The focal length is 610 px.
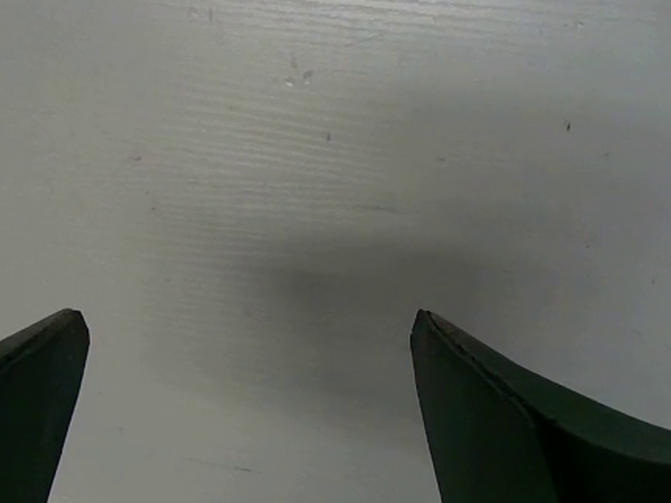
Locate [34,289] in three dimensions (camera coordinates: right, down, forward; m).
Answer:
(-0.134, 0.017, 0.260)

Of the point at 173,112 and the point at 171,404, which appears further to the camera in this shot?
the point at 171,404

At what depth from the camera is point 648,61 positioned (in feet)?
0.666

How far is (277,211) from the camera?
0.768 feet

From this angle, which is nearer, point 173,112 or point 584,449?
point 584,449

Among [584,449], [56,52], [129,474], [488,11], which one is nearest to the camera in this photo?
[584,449]

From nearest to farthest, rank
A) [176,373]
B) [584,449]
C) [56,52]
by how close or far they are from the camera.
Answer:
[584,449], [56,52], [176,373]

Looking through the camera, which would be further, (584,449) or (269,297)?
(269,297)

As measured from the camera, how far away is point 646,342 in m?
0.234

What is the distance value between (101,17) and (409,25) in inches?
4.40

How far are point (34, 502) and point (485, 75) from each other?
0.181m

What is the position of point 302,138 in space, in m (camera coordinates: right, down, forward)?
(-0.013, -0.041, 0.224)

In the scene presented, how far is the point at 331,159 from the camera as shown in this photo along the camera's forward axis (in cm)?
22.5

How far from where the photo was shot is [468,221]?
0.226m

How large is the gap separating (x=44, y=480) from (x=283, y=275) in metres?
0.135

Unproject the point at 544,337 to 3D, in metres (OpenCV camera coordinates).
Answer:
(0.078, 0.033, 0.238)

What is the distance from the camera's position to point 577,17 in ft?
0.660

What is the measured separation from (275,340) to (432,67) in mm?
123

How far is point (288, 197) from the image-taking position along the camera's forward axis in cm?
23.2

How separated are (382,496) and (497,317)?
9.9cm

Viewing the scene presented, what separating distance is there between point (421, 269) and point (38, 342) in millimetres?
151

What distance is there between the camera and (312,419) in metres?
0.263

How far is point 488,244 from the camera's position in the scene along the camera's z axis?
0.750ft
